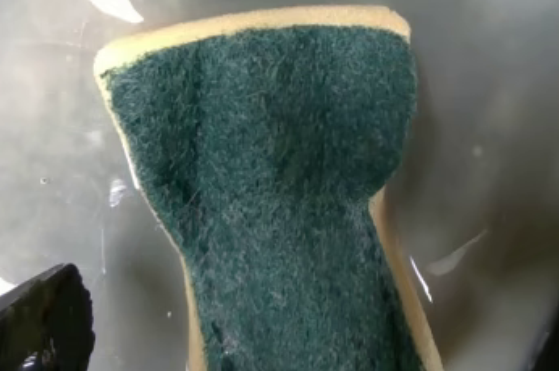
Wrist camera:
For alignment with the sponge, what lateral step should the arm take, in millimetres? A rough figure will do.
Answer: left: 15 mm
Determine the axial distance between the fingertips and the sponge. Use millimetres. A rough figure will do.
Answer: 12 mm
